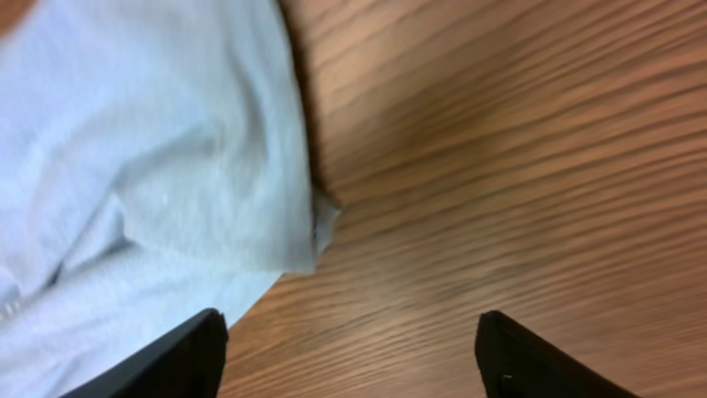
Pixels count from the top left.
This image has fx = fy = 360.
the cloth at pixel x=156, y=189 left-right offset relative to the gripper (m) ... 0.10 to the left
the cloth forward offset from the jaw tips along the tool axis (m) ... 0.10
